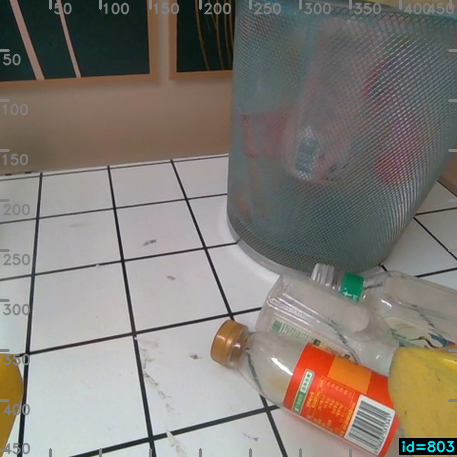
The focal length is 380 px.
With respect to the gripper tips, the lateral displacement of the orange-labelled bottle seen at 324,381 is 0.09 m right.
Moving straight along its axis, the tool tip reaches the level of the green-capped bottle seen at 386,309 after 0.21 m.
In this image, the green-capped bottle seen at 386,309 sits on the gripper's right.
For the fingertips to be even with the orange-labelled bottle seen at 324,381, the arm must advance 0.13 m.
